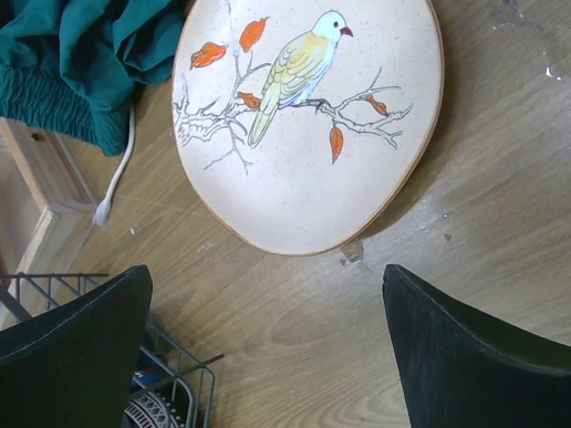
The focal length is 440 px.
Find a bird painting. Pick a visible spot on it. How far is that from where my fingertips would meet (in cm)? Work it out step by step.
Where the fingertips would meet: at (265, 275), depth: about 14.9 cm
Bird painting: at (300, 65), depth: about 27.9 cm
Forward = object depth - fingertip depth = 27.9 - 14.9 = 13.0 cm
Right of the fingertips: about 1.7 cm
Down from the fingertips: about -11.7 cm
Distance = sqrt(forward^2 + right^2 + down^2) = sqrt(13.0^2 + 1.7^2 + (-11.7)^2) = 17.6 cm
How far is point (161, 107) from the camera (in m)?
0.380
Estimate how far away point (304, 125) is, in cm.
28.2
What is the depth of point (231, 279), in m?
0.352
